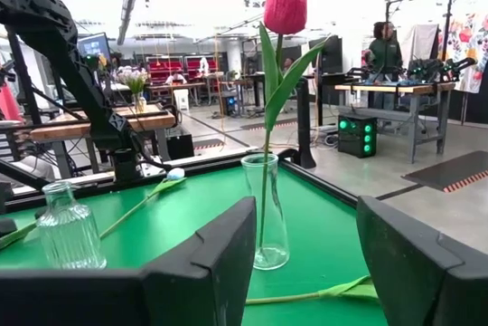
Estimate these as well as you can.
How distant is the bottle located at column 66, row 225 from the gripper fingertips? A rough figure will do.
37 cm.
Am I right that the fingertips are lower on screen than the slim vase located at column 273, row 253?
No.
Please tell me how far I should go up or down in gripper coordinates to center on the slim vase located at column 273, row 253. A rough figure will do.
19 cm down.
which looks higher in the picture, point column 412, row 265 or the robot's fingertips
The robot's fingertips.
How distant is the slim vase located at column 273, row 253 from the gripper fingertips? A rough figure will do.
29 cm.
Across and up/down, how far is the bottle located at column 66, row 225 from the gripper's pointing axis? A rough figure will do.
27 cm left, 14 cm down.
